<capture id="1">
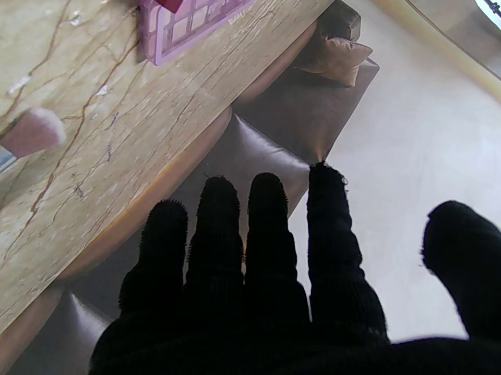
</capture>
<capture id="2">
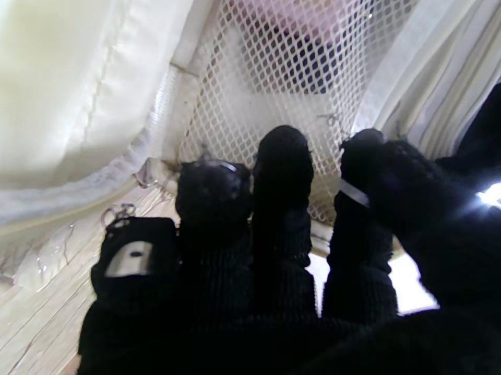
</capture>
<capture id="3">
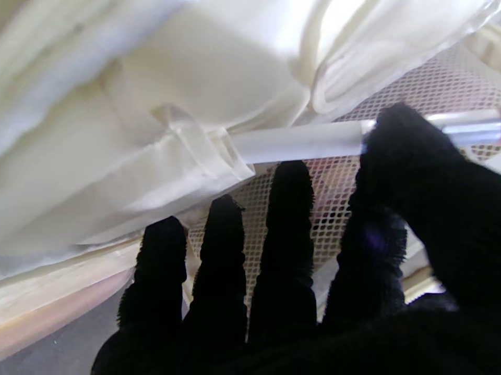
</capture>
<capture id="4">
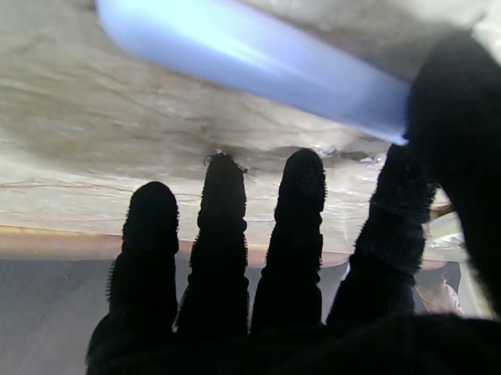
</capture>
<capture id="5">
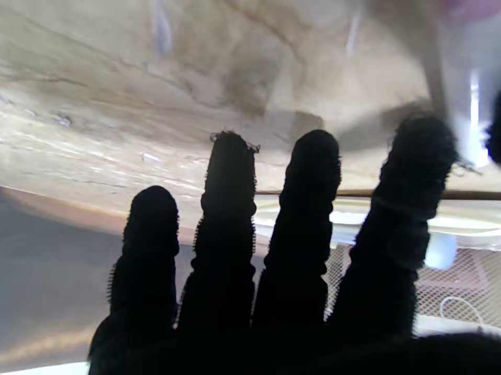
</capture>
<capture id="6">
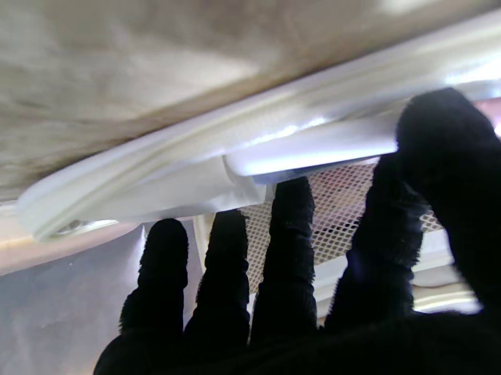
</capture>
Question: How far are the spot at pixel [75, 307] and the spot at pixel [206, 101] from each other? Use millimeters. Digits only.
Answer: 422

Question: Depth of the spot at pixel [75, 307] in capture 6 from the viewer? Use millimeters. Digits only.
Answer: 381

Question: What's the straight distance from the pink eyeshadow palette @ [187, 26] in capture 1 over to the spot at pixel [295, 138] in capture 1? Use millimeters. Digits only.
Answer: 406

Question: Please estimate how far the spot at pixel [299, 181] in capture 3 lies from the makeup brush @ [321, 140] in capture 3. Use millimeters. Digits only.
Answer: 23

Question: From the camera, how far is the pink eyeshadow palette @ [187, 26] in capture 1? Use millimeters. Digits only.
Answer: 187

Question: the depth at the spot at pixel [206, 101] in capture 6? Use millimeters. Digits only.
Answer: 69

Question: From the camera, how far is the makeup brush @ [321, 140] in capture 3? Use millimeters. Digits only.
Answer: 104

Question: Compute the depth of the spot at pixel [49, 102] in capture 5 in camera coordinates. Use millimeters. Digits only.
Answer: 114

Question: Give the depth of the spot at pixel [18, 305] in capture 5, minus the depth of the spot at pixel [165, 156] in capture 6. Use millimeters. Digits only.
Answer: 303

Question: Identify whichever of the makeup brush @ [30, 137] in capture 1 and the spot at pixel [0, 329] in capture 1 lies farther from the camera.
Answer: spot at pixel [0, 329] in capture 1

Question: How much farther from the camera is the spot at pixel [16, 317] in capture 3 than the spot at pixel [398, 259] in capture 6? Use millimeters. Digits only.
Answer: 242

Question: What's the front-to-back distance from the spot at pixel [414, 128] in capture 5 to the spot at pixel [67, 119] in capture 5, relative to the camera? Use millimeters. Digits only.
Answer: 45

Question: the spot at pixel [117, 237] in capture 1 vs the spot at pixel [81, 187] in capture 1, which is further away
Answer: spot at pixel [117, 237] in capture 1

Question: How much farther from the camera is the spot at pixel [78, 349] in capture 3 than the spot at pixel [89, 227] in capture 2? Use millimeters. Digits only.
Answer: 159

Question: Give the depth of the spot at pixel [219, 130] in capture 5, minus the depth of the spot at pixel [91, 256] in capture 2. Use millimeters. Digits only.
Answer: -123

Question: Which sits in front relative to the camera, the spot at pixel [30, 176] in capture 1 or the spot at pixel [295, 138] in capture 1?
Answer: spot at pixel [30, 176] in capture 1

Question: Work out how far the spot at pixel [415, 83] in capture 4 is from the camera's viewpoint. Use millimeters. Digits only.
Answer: 67

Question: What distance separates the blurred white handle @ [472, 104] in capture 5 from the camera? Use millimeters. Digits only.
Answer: 75

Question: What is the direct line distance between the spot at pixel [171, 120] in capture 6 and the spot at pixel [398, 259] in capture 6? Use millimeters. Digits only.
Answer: 77

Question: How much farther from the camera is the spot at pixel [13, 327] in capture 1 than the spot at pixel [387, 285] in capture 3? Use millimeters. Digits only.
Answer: 259

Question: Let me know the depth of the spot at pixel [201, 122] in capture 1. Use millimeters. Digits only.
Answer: 471

